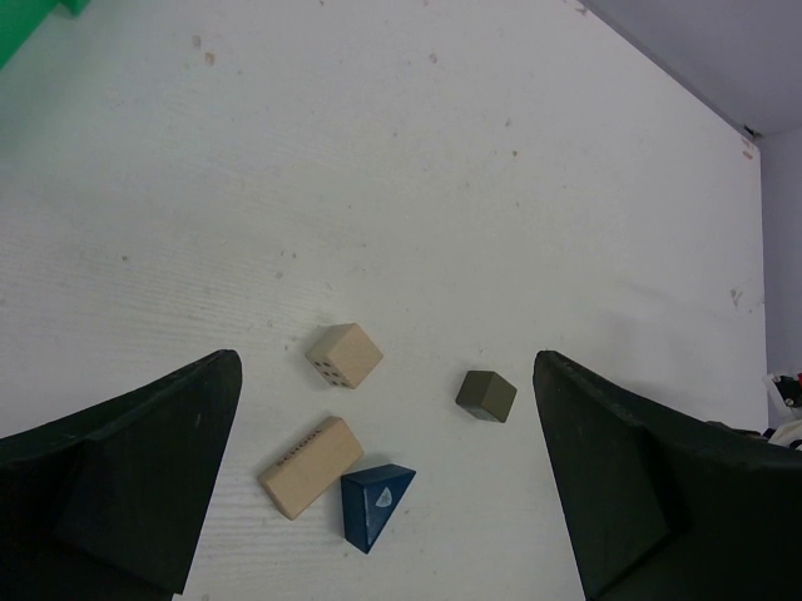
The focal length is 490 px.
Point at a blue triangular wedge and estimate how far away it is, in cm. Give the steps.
Location: (374, 505)
Opposite edges: (345, 533), (385, 465)
Size in the image = √((385 - 345)² + (533 - 465)²) = 79 px
Actual size ≈ 4.8 cm
Depth = focal length · actual size / size in the image = 490 · 4.8 / 79 = 29.8 cm
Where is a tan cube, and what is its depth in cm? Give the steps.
Location: (345, 354)
Opposite edges: (322, 376), (366, 333)
Size in the image = √((366 - 322)² + (376 - 333)²) = 62 px
Actual size ≈ 3.9 cm
Depth = focal length · actual size / size in the image = 490 · 3.9 / 62 = 30.8 cm
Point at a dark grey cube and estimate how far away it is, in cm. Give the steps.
Location: (485, 395)
Opposite edges: (461, 384), (511, 404)
Size in the image = √((511 - 461)² + (404 - 384)²) = 54 px
Actual size ≈ 4.0 cm
Depth = focal length · actual size / size in the image = 490 · 4.0 / 54 = 36.3 cm
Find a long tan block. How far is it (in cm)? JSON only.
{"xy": [310, 467], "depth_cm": 29.0}
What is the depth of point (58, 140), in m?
0.246
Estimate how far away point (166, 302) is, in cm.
26.7
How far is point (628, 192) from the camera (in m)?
0.540
